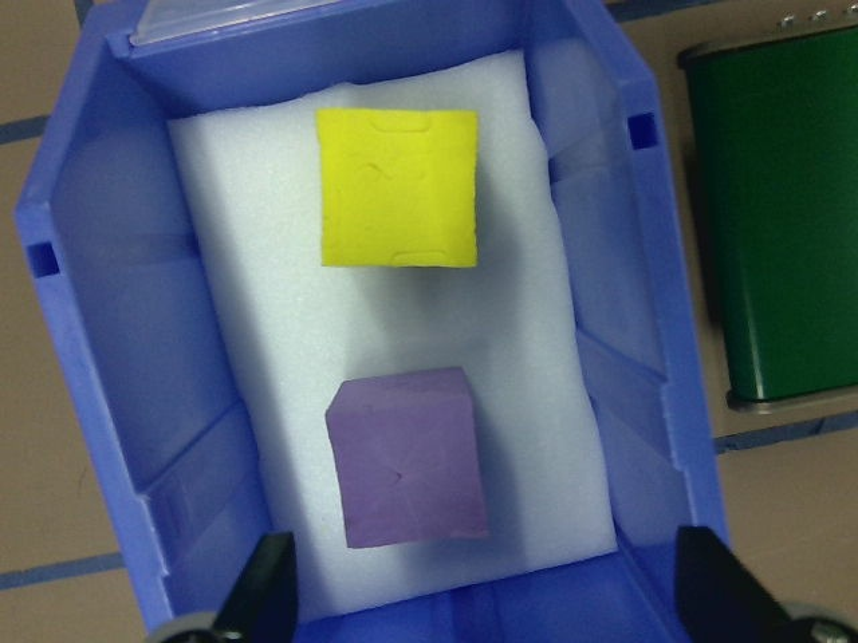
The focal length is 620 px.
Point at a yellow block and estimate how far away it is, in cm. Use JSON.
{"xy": [396, 186], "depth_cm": 23.9}
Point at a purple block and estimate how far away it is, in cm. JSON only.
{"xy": [406, 458], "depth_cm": 25.3}
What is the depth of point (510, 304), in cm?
30.7
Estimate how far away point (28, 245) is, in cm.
19.8
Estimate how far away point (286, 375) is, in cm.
31.0
